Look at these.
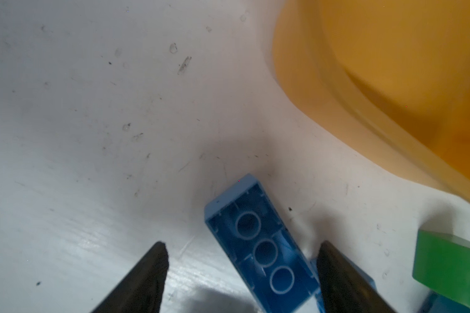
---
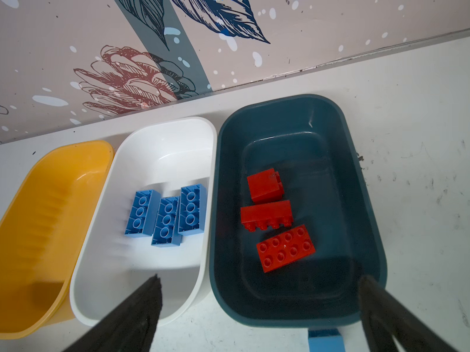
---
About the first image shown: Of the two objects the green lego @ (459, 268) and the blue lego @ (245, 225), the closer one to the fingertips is the blue lego.
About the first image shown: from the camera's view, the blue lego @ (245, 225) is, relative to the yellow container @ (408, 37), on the left.
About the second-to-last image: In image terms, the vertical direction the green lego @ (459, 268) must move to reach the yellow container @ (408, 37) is up.
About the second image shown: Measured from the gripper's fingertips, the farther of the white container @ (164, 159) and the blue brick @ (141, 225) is the white container.
